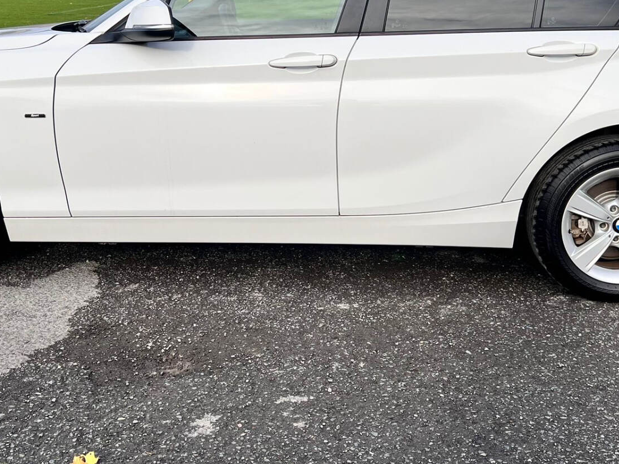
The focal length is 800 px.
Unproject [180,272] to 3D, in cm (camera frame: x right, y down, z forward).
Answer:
(-64, 20, 397)

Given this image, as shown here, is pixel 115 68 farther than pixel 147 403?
Yes

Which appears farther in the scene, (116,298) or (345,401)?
(116,298)

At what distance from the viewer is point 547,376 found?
9.91 feet

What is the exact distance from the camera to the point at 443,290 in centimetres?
380

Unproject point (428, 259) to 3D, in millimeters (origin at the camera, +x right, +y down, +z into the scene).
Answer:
(616, 141, 4188)

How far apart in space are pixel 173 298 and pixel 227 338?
49 centimetres

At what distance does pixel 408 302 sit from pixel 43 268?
1.82 metres

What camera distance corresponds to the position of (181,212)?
3.58 m

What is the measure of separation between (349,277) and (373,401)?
3.86 feet

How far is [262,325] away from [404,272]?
3.03 ft

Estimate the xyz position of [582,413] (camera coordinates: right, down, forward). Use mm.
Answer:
(920, 610, 2767)

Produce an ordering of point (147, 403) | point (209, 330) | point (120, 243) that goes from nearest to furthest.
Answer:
1. point (147, 403)
2. point (209, 330)
3. point (120, 243)

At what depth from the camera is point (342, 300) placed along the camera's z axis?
12.0 feet

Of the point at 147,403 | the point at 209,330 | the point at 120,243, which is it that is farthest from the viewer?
the point at 120,243

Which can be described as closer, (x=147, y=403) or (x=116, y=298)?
(x=147, y=403)

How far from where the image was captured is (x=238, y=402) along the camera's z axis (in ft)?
9.23

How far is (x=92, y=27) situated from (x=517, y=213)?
211cm

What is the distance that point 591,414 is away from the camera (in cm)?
277

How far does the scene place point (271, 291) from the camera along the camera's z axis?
148 inches

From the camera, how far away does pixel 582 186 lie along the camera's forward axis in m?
3.52

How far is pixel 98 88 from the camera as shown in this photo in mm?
3433

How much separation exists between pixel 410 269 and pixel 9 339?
190 centimetres
